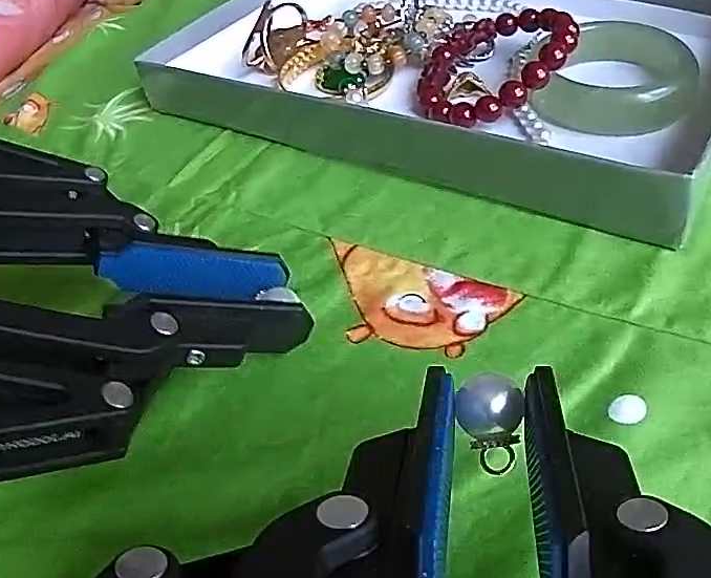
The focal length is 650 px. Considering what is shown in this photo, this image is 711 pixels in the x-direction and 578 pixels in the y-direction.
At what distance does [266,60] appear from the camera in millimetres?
316

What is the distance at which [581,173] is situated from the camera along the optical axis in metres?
0.195

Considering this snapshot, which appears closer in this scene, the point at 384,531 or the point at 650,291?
the point at 384,531

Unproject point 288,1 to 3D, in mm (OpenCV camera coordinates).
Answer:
(-49, -185, 393)

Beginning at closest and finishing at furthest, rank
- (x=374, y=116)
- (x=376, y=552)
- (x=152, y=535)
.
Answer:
(x=376, y=552) < (x=152, y=535) < (x=374, y=116)

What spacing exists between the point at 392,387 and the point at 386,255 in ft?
0.181

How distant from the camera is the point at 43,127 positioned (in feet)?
1.216

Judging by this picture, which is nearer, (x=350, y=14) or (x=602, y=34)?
(x=602, y=34)

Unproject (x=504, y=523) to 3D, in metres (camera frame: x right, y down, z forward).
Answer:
(0.035, 0.059, 0.150)

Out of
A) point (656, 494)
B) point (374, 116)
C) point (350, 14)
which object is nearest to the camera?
point (656, 494)

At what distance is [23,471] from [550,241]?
0.173m

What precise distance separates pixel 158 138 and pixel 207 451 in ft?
0.634

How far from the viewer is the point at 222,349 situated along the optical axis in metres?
0.175

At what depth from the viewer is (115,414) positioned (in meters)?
0.136

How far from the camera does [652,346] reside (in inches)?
6.79

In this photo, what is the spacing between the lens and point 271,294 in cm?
20.1

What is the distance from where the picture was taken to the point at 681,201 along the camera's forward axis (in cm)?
17.9

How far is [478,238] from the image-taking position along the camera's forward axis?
0.220 m

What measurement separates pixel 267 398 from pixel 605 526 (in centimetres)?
13.3

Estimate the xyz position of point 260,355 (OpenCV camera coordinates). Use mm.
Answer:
(-31, 21, 207)

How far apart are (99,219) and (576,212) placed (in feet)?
0.506

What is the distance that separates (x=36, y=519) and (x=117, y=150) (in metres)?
0.205

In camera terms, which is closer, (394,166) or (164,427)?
(164,427)
